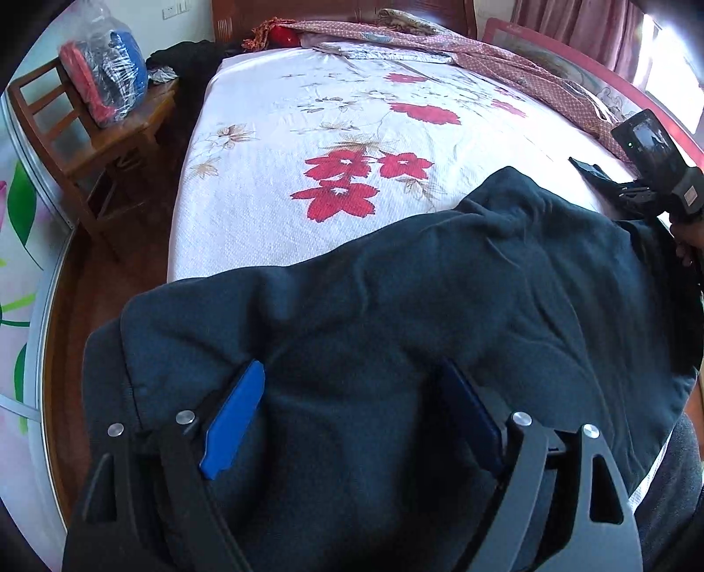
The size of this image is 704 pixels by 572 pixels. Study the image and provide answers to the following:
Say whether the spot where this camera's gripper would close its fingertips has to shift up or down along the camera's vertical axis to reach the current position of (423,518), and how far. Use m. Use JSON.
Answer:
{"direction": "down", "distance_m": 0.051}

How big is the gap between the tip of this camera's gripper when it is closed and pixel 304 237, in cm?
8.3

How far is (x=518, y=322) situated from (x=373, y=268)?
0.08 meters

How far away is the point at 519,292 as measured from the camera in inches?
5.12

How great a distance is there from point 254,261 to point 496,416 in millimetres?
144

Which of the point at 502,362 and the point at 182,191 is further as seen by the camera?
the point at 182,191

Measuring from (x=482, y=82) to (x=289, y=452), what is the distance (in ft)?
3.07

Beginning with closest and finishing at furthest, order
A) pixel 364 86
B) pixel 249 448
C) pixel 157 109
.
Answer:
pixel 249 448
pixel 364 86
pixel 157 109

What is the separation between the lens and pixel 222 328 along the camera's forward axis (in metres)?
0.10

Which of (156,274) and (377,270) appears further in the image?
(156,274)

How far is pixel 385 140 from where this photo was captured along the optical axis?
9.41 inches

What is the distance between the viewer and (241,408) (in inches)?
3.21

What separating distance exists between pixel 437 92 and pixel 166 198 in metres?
0.76

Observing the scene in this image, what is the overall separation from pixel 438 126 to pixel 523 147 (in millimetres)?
135

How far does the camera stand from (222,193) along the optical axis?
0.19m

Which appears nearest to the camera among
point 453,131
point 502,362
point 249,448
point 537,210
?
point 249,448

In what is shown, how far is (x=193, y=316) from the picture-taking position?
0.308ft

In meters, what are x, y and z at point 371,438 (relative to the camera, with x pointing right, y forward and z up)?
(0.008, 0.093, -0.054)

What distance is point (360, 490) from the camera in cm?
8.0

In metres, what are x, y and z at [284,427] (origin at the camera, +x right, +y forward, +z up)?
(-0.026, 0.094, -0.051)

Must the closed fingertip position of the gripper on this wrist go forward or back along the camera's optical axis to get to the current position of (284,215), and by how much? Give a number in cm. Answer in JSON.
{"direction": "forward", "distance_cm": 4.3}

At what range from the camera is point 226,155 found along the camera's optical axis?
0.22m

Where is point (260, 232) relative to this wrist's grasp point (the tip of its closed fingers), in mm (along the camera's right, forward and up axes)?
(-59, 35, 76)

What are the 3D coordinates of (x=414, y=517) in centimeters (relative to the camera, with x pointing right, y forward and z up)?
(2.4, 7.6, -8.5)

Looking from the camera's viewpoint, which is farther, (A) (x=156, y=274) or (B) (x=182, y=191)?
(A) (x=156, y=274)

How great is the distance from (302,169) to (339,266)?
0.423 ft

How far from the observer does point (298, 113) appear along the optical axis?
0.28 m
